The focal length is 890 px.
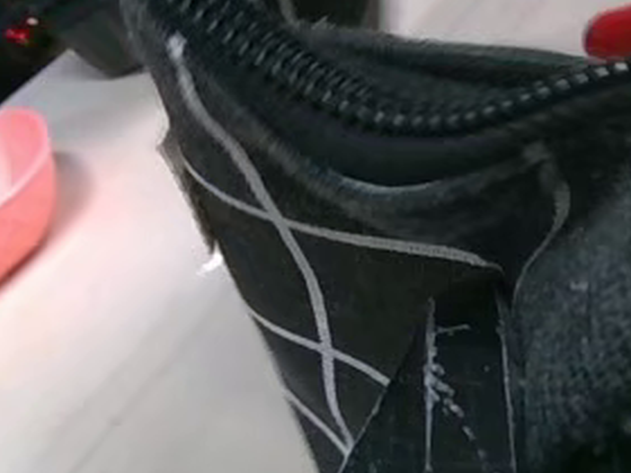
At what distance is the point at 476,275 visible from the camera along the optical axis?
0.08 metres

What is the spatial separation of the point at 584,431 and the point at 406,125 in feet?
0.10

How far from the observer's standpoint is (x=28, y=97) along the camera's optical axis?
2.167ft

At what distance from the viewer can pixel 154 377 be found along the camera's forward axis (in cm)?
25.6

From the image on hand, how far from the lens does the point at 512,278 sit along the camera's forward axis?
0.08 meters

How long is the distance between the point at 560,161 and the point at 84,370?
23.8cm

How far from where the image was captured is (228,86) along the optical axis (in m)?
0.09

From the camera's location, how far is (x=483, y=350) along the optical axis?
0.229 ft

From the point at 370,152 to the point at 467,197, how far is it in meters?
0.01

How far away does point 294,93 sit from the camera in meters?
0.09

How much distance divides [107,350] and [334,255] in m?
0.20

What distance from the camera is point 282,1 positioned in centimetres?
12.3

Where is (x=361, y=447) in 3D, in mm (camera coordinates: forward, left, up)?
(66, -4, -16)

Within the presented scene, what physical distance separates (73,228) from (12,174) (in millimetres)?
57

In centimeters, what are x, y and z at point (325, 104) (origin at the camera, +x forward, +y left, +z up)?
(8.3, -0.1, 1.2)

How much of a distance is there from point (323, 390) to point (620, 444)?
0.07m

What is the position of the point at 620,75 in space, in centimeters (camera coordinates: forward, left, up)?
(6.3, -2.2, 1.2)

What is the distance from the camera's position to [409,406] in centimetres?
6.7
